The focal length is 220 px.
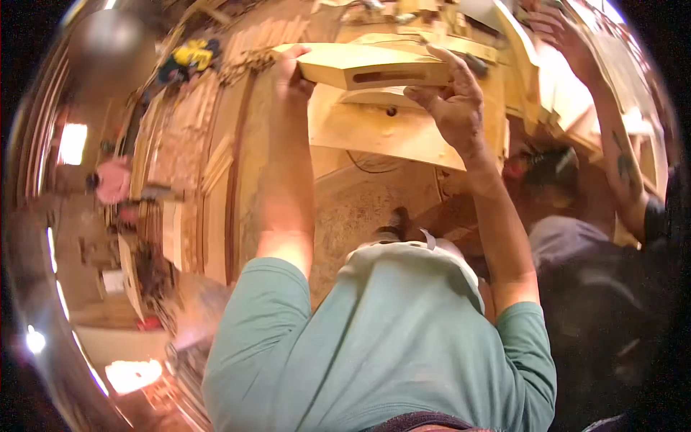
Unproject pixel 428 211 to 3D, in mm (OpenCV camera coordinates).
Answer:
(530, -42, 1333)

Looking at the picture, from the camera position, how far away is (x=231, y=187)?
1.800 meters

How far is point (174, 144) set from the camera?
5.183ft

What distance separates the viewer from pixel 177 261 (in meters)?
1.779

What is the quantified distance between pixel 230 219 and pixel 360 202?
3.763ft

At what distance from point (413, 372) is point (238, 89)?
2.499 metres

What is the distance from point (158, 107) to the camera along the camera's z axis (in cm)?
177.9

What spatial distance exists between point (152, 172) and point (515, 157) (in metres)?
2.763

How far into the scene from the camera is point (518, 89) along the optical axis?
0.416 metres

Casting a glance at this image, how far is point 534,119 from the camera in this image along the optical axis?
1.376 ft

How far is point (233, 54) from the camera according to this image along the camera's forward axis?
5.547 feet

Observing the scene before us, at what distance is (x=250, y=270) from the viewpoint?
252 millimetres

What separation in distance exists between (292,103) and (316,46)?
0.432 ft

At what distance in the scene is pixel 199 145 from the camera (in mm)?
1847

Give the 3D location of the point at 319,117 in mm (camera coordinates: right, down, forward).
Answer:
(-85, -338, 685)

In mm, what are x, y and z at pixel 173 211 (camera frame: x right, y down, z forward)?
(-1805, -71, 1825)

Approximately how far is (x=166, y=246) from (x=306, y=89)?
103.92 inches
